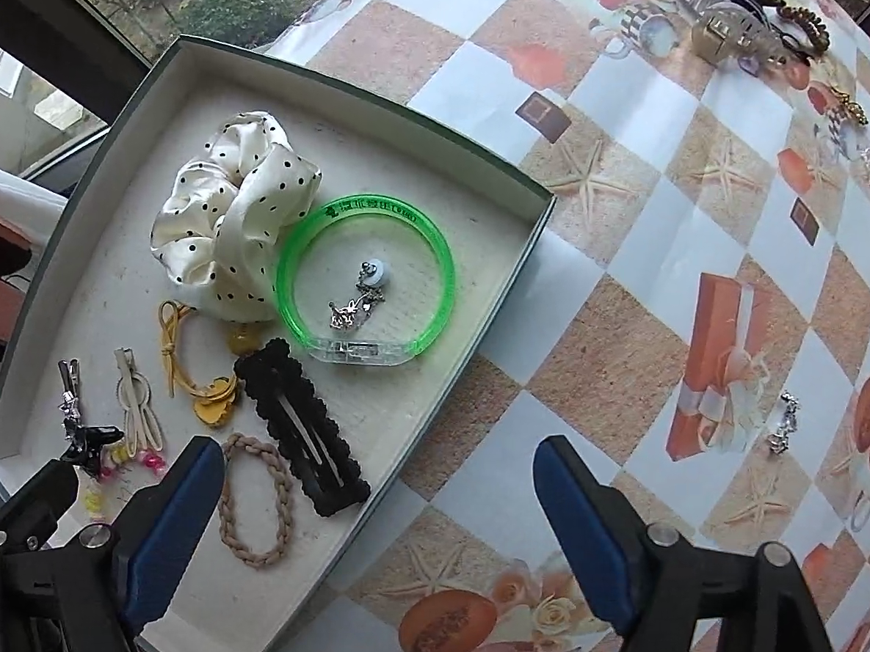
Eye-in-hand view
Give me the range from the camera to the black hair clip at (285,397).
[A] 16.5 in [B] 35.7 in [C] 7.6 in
C
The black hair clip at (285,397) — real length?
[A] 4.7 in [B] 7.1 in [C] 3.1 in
C
